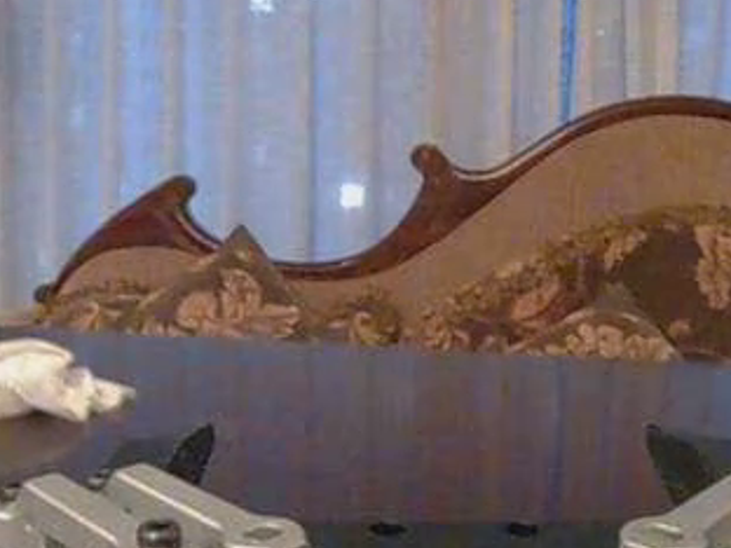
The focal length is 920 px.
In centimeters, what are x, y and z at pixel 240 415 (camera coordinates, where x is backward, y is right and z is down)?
(-54.4, -7.3, 8.3)

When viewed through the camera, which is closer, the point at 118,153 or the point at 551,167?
the point at 551,167

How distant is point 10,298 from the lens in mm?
2832

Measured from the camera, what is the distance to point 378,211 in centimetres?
268.8

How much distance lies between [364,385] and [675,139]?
4.678 ft

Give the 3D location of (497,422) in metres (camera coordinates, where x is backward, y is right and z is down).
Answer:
(-0.532, 0.077, 0.086)

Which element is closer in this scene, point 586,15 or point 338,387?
point 338,387

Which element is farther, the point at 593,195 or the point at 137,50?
the point at 137,50

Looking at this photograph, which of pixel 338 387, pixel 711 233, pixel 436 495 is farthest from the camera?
pixel 711 233

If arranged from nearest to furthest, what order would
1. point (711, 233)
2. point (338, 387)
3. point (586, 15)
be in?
point (338, 387), point (711, 233), point (586, 15)

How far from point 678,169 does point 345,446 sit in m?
1.513

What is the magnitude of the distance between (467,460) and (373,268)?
1549 mm

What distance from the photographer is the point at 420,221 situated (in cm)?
200.8

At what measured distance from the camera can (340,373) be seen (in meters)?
0.639

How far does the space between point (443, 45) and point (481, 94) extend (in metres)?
0.177

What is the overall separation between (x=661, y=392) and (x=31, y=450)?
1.262 feet

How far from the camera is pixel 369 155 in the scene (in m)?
2.677

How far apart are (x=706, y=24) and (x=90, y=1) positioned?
70.47 inches

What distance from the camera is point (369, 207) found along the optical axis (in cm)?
269.7

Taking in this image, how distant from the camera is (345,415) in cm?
54.5

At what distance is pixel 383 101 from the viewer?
264.6 centimetres

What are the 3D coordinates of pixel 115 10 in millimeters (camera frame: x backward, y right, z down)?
(-2733, -748, -794)

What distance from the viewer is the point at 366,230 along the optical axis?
106.45 inches
